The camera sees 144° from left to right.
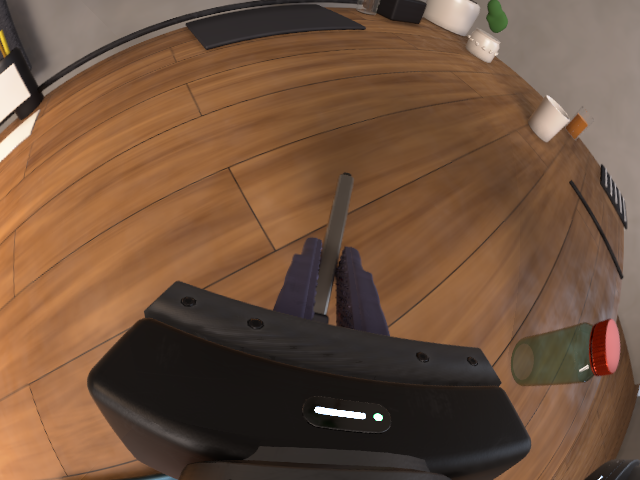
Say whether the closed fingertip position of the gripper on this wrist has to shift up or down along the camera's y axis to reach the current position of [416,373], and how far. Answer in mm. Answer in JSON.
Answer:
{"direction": "down", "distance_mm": 24}

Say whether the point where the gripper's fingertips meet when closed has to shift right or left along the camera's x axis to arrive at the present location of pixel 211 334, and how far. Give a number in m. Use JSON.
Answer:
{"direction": "left", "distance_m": 0.034}

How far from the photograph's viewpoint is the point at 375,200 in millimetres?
285

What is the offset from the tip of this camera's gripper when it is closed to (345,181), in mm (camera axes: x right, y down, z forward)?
(15, -63, 30)

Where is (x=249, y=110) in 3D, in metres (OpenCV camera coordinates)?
(-0.102, -0.187, 0.326)

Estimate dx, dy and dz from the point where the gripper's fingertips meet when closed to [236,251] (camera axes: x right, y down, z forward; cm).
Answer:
(-8.7, -0.2, 5.2)

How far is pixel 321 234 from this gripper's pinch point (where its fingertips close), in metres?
0.074

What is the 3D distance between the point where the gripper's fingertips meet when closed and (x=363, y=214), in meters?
0.106

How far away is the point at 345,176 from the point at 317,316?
12.2cm

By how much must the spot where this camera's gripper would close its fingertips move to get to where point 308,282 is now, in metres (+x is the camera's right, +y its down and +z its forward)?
(-0.012, 0.007, -0.068)

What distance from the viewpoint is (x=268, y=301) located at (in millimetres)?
222

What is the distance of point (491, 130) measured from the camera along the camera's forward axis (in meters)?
0.416

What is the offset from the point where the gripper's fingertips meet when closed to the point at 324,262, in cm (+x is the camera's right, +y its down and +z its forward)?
(-0.3, 0.3, -0.4)

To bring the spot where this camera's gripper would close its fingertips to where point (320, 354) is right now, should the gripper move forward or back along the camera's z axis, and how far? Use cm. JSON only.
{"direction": "back", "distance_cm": 12.4}

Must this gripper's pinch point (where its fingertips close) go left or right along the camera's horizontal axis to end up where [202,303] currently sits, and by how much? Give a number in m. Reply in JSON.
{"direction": "left", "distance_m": 0.040}

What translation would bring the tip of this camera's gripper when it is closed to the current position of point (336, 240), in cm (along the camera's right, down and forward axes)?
(0.6, -1.2, 0.5)

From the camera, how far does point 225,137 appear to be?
0.298 meters

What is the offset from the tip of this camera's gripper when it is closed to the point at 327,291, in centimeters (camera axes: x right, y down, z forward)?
(-0.1, 2.3, -1.3)
